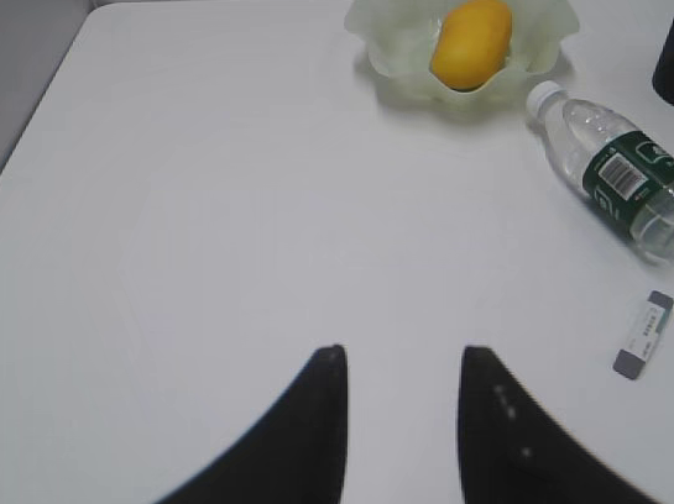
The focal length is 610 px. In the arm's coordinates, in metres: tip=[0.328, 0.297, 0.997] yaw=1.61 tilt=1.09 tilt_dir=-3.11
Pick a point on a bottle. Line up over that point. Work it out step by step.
Bottle: pixel (656, 200)
Where the gripper would land: below the picture
Gap right in the picture ≈ 0.177 m
Gap up in the picture ≈ 0.233 m
Picture right, in the arm's axes = (cos(yaw), sin(yaw)) = (cos(1.61), sin(1.61)) = (-0.039, 0.999)
Picture up, in the arm's axes = (-sin(yaw), cos(yaw)) = (-0.999, -0.039)
Move = gap right × picture right + gap up × picture up = 0.177 × (-0.039, 0.999) + 0.233 × (-0.999, -0.039) = (-0.240, 0.168) m
Goal = tip + move = (0.328, 0.297) + (-0.240, 0.168) = (0.088, 0.465) m
Distance to move = √((-0.240)² + 0.168²) = 0.293 m
Lined up to begin with (within 0.02 m)? 0.293 ≥ 0.02, so no
